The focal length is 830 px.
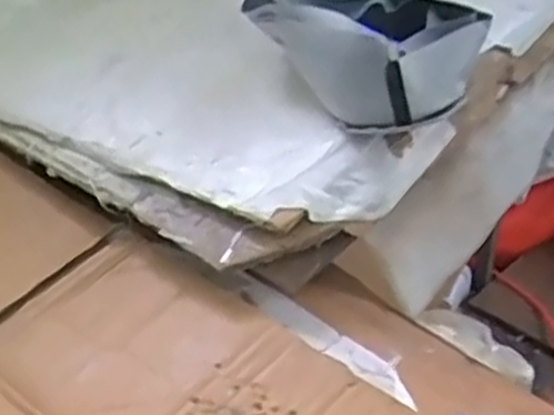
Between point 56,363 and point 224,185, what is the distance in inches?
9.96

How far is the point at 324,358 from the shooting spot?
2.569 ft

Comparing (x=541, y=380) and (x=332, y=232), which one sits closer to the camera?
(x=332, y=232)

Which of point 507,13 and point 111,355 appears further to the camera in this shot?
point 507,13

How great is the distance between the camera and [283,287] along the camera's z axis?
34.09 inches

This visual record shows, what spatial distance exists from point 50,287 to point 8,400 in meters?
0.138

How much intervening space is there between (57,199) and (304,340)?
353 millimetres

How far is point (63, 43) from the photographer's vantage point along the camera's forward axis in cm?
118.1

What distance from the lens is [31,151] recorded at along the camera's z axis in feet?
3.225

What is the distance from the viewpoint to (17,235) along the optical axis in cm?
93.9

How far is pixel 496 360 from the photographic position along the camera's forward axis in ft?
4.543

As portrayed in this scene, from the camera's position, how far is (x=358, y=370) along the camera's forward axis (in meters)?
0.797

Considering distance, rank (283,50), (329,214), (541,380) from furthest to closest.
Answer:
(541,380) → (283,50) → (329,214)

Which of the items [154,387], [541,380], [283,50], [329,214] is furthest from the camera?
[541,380]

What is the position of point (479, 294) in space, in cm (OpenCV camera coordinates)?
(37.9, 16.4, 156.0)

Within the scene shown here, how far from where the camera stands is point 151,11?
4.006 ft

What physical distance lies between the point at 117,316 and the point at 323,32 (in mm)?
363

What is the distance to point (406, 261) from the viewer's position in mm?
907

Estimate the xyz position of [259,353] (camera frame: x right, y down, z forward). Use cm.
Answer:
(-1.7, 14.1, 79.2)

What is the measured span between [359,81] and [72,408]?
43.2 cm

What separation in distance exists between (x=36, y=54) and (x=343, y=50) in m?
0.505

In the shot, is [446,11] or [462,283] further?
[462,283]

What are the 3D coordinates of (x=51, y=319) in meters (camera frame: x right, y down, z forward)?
(-0.233, 0.115, 0.843)
